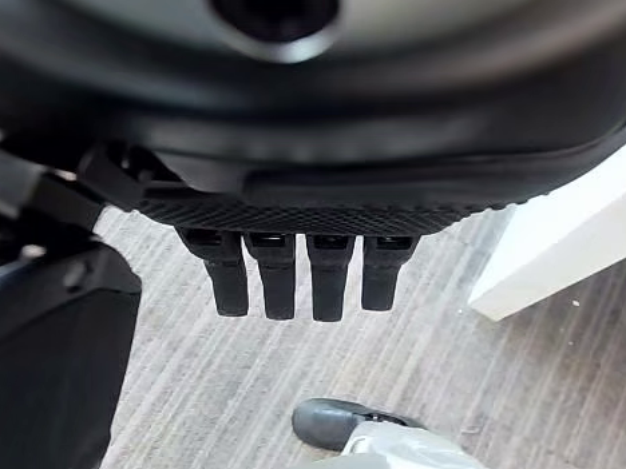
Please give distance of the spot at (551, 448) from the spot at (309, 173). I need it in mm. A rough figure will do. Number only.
685

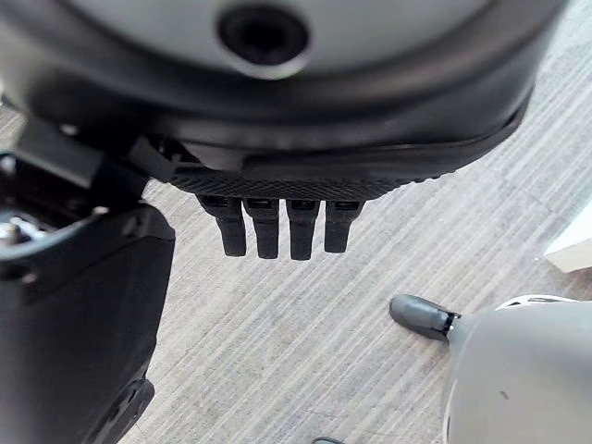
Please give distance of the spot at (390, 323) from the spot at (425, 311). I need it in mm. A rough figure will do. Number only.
73

